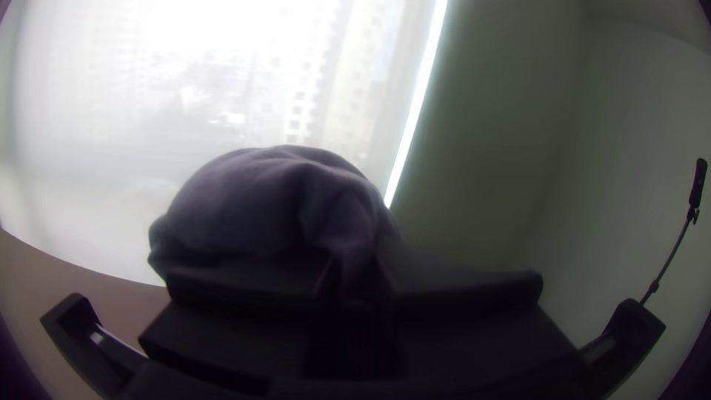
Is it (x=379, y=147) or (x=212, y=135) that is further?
(x=379, y=147)

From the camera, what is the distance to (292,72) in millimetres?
521

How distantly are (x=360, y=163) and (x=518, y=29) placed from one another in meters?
0.537

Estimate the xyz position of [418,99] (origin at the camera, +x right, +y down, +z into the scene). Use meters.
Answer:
(0.161, -0.184, 0.635)

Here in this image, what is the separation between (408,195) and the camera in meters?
0.692

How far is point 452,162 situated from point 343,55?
36.4 cm

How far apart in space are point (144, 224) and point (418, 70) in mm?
880

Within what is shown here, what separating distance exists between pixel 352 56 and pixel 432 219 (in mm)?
448

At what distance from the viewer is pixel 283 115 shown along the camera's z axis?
0.555 meters

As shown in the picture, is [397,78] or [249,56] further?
[397,78]

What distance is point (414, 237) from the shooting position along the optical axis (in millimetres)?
676

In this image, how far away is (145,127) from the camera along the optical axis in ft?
1.493

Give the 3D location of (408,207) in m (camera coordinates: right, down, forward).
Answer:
(0.144, 0.103, 0.690)

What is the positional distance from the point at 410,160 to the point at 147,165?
711 mm

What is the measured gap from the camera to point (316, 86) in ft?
1.802

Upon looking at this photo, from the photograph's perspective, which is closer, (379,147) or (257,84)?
(257,84)

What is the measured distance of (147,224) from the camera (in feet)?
1.768

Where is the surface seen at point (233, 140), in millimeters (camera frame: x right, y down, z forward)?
(-286, -69, 543)

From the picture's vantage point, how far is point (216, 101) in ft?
1.621

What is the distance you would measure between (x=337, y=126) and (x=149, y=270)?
23.03 inches

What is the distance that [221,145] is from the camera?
0.540m
